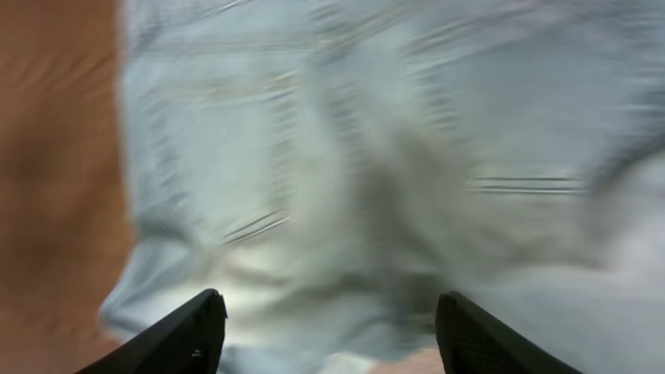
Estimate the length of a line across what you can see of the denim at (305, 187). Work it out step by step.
Actual size ≈ 38.8 cm
Opposite edges: (127, 187), (617, 187)
Apparent size = 617 - 127 = 490 px
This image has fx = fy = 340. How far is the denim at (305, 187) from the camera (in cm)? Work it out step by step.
Distance from the camera = focal length · actual size / apparent size = 340 · 38.8 / 490 = 26.9 cm
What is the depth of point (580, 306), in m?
0.227
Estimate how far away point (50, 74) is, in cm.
32.3
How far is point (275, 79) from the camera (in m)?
0.261
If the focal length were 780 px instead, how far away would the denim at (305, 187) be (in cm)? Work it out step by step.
Distance from the camera = focal length · actual size / apparent size = 780 · 38.8 / 490 = 61.8 cm
